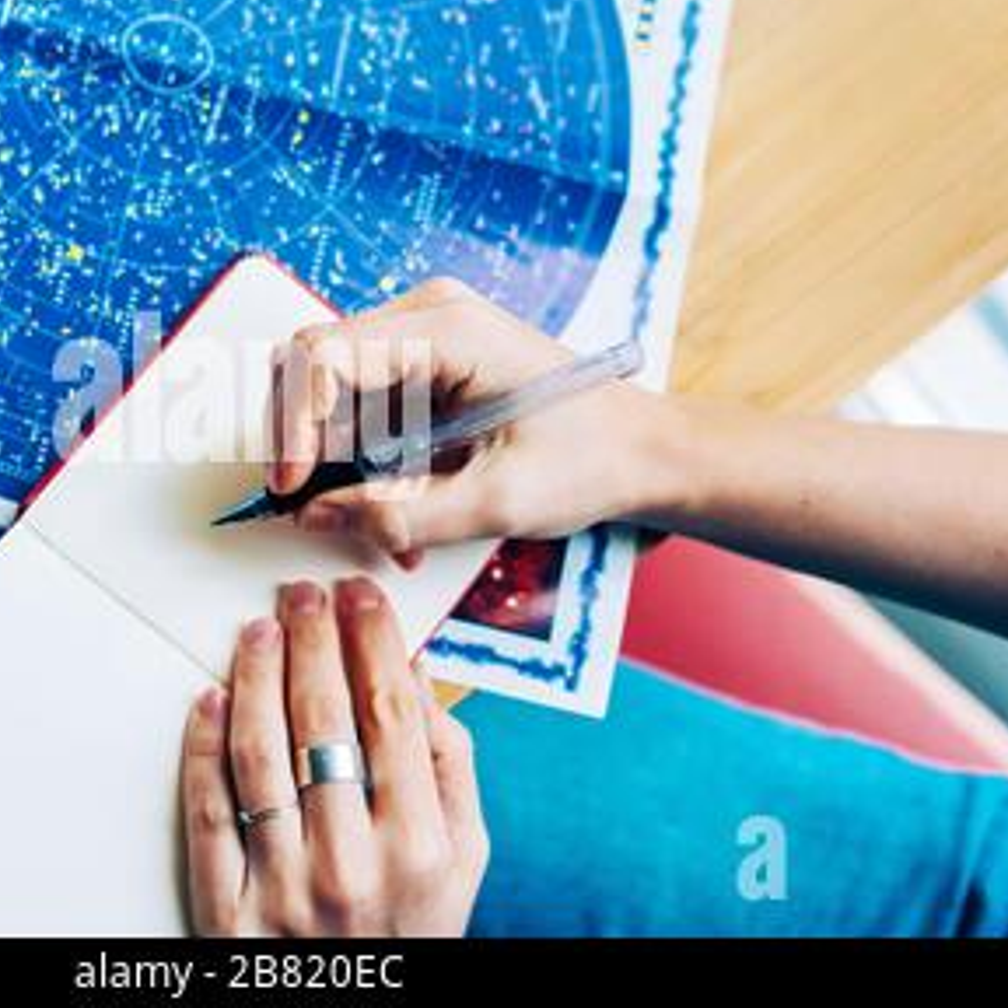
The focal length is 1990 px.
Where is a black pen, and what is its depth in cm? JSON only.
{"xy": [446, 435], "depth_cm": 59.1}
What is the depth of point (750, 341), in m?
0.657
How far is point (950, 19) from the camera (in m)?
0.674
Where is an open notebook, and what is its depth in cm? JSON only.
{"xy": [82, 663], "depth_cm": 60.2}
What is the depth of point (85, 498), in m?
0.615
